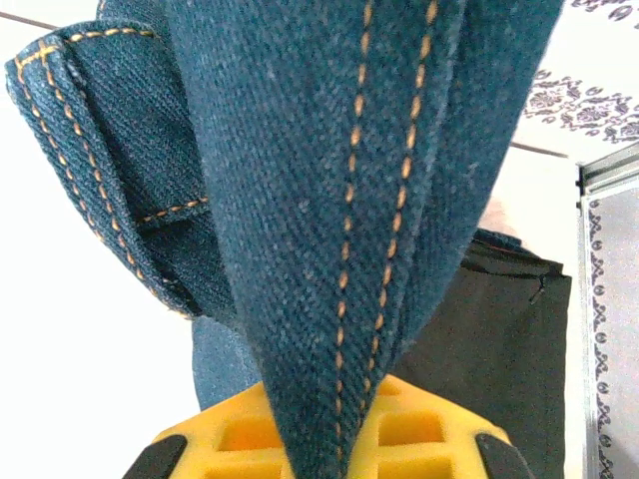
### Where along the depth axis is the point at column 508, row 261, counting from the camera, in centimetres? Digits only.
33.3

### Does the point at column 423, row 303 or the point at column 60, row 417 sit farther from the camera?
point at column 60, row 417

### Please report the distance between the lens and the point at column 14, row 371. Use centimetres. Digits only.
30.6

### Is it the point at column 626, row 311 or the point at column 578, row 71 that's farther from the camera?
point at column 626, row 311

### Find out if the point at column 273, row 377 is farther than 10 centimeters from the camera
No

